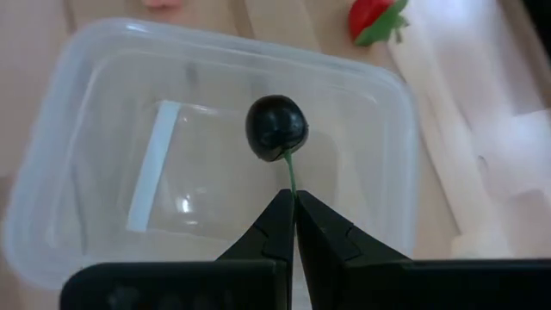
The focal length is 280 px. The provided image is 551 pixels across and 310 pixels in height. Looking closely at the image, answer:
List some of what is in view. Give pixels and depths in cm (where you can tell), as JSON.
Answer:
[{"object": "clear tupperware", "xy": [387, 78]}, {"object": "dark round berry", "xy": [275, 128], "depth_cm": 11.8}]

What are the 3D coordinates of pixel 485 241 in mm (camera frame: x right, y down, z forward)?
(146, 60, 191)

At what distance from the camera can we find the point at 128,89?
169 millimetres

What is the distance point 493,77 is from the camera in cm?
21.8

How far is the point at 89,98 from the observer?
14.0 centimetres

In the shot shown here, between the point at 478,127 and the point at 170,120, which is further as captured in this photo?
the point at 478,127

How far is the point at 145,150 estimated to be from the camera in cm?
17.5

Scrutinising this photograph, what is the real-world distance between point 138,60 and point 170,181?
7.1cm

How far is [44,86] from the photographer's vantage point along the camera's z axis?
0.576 feet

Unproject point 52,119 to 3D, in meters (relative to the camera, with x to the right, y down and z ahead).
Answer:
(-0.098, -0.016, 0.123)

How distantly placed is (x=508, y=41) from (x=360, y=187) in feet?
0.593

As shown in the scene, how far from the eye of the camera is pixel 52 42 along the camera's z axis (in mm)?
182

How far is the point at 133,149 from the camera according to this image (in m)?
0.173

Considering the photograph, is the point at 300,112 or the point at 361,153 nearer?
the point at 300,112

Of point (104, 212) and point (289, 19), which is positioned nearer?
point (104, 212)

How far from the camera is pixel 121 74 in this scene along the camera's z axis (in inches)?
6.03

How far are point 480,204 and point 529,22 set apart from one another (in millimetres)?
164
